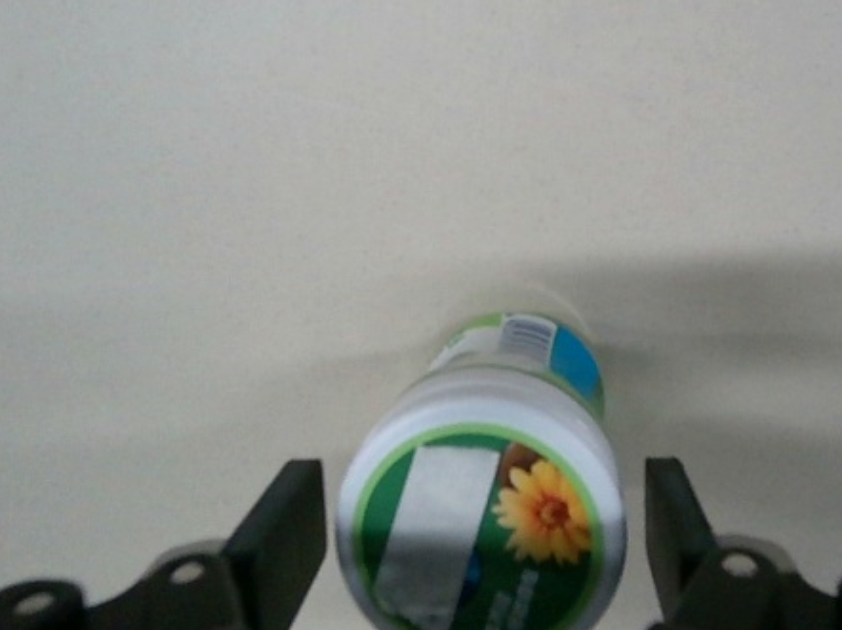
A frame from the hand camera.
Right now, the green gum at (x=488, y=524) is 2 cm from the gripper tips.
